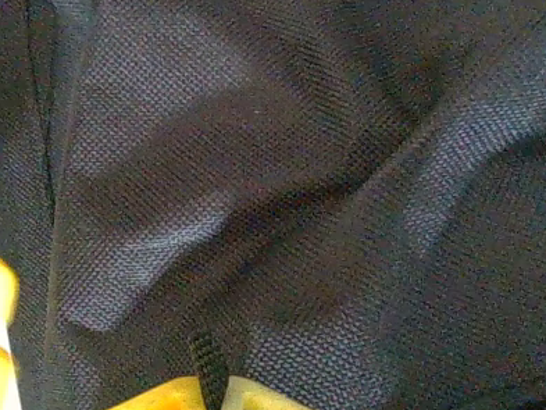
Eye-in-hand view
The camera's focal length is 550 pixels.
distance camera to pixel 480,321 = 11.6 centimetres.
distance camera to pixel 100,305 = 11.8 centimetres.
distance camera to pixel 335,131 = 13.0 centimetres.
